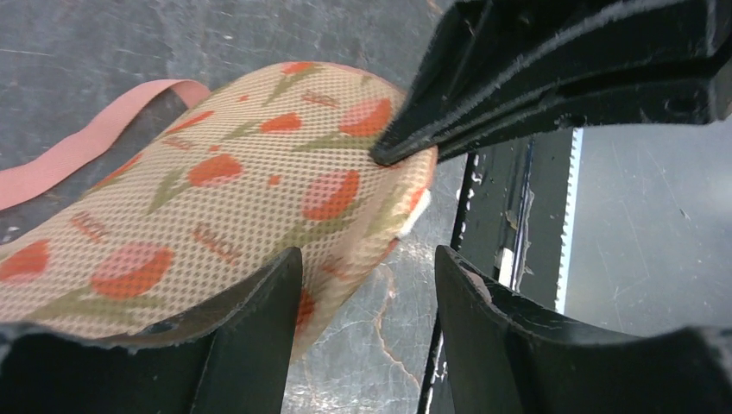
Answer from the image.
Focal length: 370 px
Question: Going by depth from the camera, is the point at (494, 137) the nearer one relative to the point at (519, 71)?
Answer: No.

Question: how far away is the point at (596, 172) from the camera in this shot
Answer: Approx. 0.408 m.

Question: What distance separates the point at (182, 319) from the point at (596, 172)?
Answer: Approx. 0.441 m.

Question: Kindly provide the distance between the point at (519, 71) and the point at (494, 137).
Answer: Approx. 0.030 m.

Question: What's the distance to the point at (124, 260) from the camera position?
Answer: Approx. 0.144 m.

